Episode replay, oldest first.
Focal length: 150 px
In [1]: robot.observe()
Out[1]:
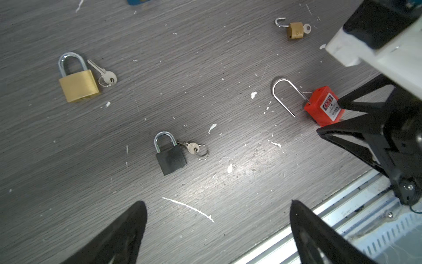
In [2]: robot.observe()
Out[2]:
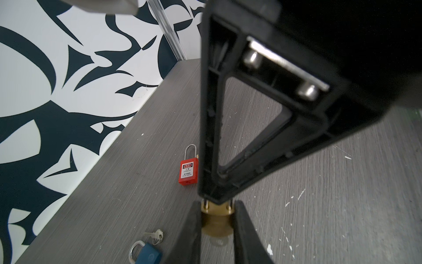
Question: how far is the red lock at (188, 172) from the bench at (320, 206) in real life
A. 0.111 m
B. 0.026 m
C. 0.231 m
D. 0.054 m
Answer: C

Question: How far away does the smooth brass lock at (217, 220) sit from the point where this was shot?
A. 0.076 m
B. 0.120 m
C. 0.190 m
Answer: A

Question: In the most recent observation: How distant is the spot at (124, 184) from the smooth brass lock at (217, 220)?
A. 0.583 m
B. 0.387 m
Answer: B

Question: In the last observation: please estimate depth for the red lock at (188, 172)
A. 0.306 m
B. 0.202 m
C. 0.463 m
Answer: A

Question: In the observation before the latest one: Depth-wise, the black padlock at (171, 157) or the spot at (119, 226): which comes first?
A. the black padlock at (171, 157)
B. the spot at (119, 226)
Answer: B

